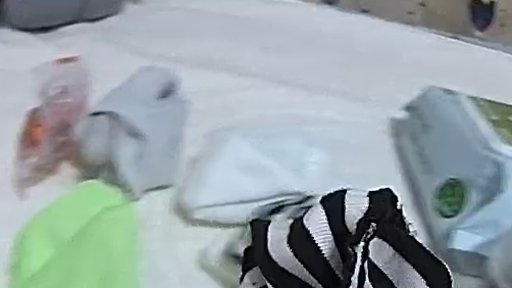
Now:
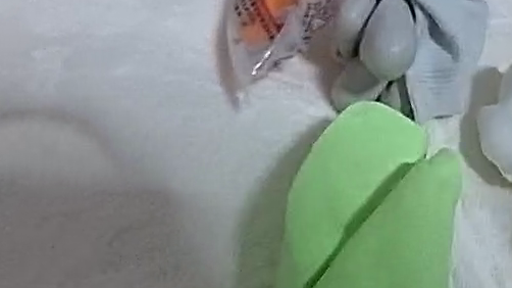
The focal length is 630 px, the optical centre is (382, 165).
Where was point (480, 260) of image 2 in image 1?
[172, 270]
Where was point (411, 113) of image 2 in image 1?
[122, 185]
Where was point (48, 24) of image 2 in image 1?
out of view
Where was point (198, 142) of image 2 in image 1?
out of view
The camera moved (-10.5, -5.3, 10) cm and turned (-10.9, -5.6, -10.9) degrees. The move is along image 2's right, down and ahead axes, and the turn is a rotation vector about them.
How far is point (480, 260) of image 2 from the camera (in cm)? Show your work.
Match in image 1: (172, 270)
Lens distortion: too large to triangulate
Depth by eye ≈ 19.7 cm
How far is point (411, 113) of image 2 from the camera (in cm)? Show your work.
Match in image 1: (122, 185)
Lens distortion: too large to triangulate
Depth by eye ≈ 21.0 cm
